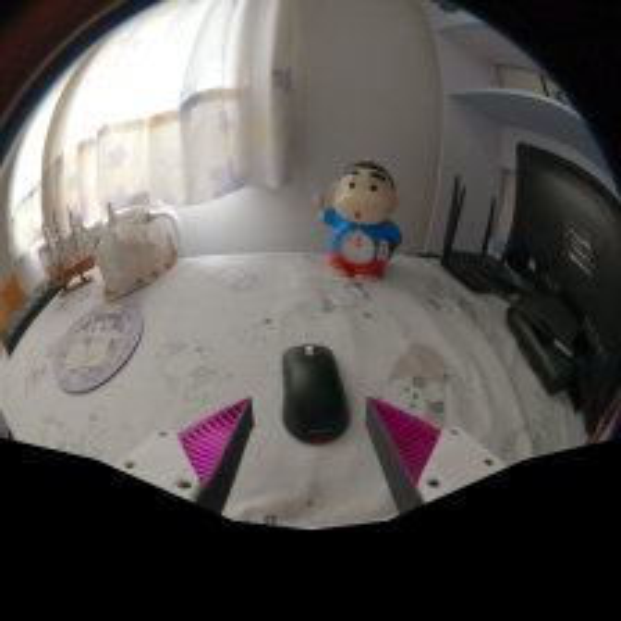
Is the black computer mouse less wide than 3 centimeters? No
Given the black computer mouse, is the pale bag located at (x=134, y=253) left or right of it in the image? left
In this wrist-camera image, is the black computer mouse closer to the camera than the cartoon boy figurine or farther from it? closer
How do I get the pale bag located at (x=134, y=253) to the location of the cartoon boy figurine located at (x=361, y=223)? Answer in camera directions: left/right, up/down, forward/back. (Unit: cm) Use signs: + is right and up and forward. (43.9, 3.5, 1.0)
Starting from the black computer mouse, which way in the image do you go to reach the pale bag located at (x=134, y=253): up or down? up
